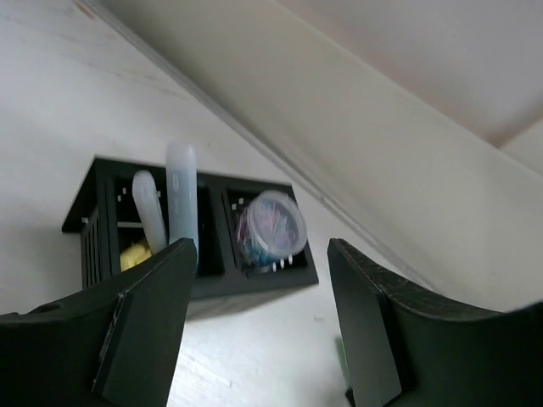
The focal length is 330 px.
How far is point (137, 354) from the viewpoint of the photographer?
3.45 inches

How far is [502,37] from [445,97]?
0.294ft

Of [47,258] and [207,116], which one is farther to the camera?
[207,116]

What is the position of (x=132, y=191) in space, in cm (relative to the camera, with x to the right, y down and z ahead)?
(-9.8, -1.2, 22.9)

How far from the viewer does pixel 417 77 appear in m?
0.450

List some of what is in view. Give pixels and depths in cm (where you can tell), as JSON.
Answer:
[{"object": "round clear roll", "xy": [272, 227]}, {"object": "container", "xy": [272, 284], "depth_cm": 27.6}]

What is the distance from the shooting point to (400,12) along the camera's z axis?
1.331 feet

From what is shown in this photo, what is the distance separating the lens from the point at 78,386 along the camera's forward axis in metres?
0.065

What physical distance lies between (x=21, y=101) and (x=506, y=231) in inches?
28.48

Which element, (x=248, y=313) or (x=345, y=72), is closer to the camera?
(x=248, y=313)

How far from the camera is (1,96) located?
0.331 metres

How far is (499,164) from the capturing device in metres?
0.488

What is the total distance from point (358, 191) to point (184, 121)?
330 mm

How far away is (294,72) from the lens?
489mm

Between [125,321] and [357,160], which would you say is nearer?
[125,321]

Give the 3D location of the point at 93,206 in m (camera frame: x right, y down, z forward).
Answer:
(-0.139, -0.001, 0.255)

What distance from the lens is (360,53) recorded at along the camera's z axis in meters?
0.452

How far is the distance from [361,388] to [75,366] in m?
0.077
